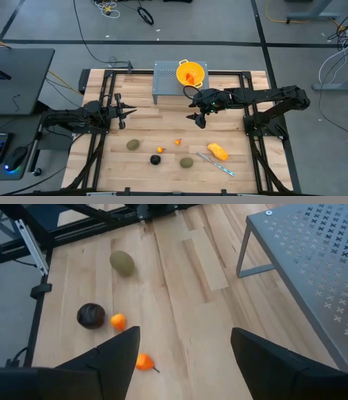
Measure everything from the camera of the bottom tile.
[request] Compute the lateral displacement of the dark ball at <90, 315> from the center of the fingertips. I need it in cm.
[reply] 18.3cm left
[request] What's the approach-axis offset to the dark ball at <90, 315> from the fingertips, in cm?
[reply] approximately 24.0cm
